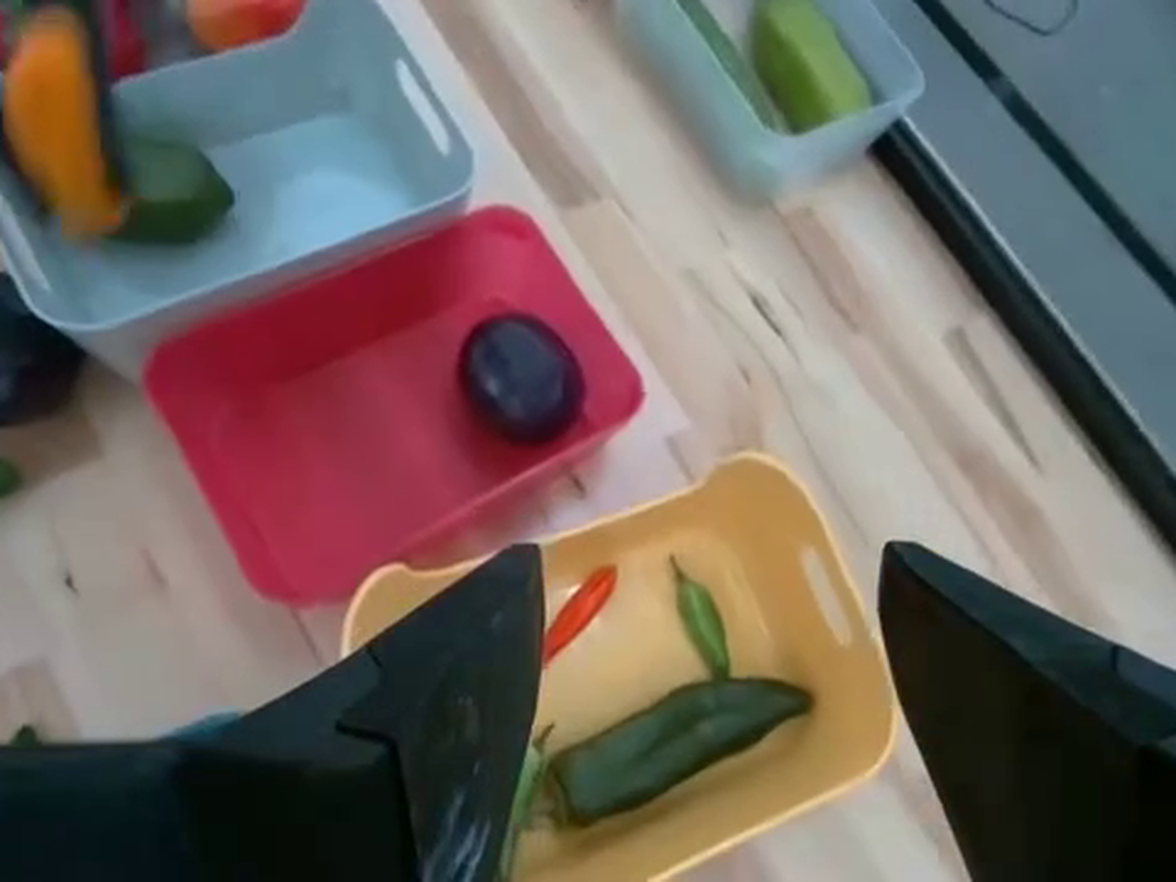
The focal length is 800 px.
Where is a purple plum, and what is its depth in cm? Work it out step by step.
Pixel: (518, 376)
Opposite edges: (474, 329), (569, 424)
Size in pixels = √((569 − 474)² + (424 − 329)²) = 134 px
True size ≈ 6.4 cm
Depth = focal length × true size ÷ size in pixels = 800 × 6.4 ÷ 134 = 38.2 cm
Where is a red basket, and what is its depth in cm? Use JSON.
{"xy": [336, 466], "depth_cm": 38.9}
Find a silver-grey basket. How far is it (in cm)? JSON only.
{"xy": [312, 170], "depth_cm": 44.2}
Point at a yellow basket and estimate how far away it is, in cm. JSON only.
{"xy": [608, 679], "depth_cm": 37.8}
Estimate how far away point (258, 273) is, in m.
0.332
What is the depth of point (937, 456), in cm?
46.7
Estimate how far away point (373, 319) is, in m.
0.400
